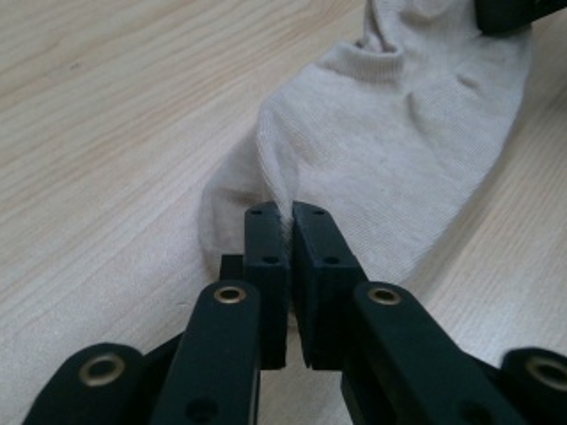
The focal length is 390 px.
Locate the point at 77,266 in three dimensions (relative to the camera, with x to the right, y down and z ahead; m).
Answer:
(-0.075, 0.020, 0.132)

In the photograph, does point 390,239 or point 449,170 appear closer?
point 390,239

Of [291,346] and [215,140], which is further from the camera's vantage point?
[215,140]

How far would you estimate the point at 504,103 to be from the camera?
0.612 ft

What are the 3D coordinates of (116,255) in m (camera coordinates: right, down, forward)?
(-0.062, 0.016, 0.137)

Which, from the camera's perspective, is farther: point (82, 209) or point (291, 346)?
point (82, 209)

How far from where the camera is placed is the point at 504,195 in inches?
6.92

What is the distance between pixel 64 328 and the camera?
121 mm

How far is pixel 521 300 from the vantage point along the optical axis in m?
0.151

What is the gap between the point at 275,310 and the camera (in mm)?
79

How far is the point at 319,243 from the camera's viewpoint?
0.285 feet

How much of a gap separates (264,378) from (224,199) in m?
0.065

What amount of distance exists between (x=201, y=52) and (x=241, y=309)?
169 millimetres

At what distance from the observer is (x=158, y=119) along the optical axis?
0.563 ft

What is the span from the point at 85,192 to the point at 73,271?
0.112 ft

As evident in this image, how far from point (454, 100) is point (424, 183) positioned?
5.3 cm

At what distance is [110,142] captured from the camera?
0.162 meters

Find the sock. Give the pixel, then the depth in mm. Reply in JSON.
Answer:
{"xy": [403, 151], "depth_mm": 168}
